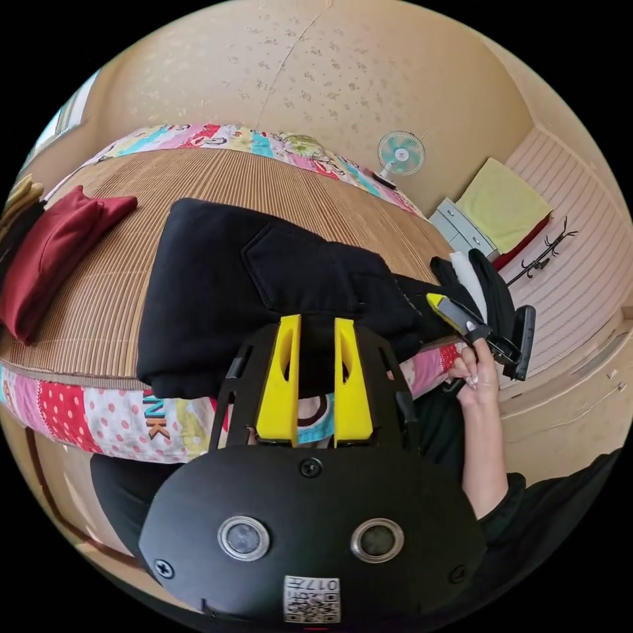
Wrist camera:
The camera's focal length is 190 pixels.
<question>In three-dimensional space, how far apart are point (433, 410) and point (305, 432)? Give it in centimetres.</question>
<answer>36.7</answer>
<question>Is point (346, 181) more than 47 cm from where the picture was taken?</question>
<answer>Yes</answer>
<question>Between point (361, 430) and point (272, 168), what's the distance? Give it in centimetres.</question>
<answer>86.2</answer>
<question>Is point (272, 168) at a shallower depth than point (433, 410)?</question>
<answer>No</answer>
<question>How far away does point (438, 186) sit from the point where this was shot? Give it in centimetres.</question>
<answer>170.2</answer>
